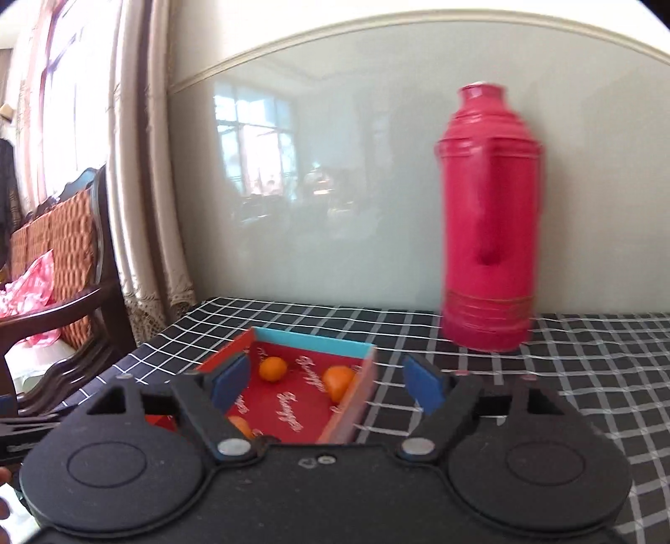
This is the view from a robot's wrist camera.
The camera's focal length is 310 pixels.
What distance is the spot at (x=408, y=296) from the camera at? Around 560mm.
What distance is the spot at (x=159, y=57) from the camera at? Around 495mm.
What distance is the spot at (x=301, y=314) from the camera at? Around 568mm.
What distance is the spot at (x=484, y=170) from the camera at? Around 295mm.
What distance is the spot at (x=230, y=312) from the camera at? Around 596mm.
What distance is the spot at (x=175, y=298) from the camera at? Around 664mm.
